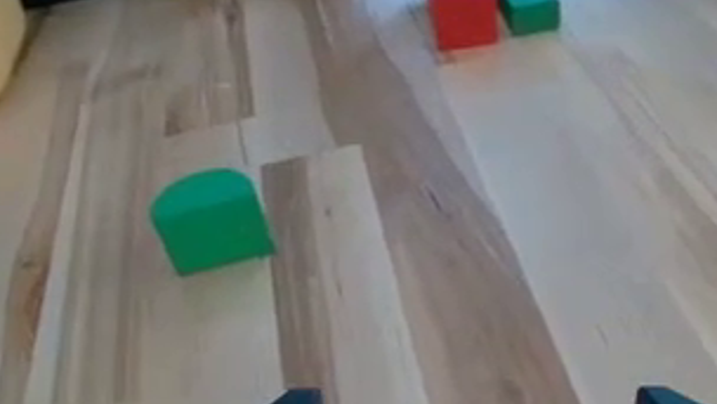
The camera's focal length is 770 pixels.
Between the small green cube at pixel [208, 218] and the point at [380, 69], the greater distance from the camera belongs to the point at [380, 69].
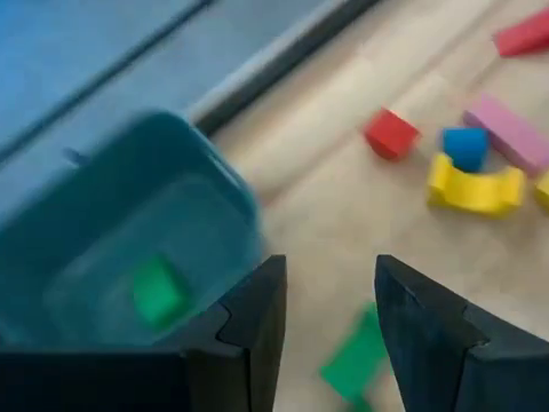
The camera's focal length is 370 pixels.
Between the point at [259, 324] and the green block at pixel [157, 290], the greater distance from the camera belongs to the green block at pixel [157, 290].
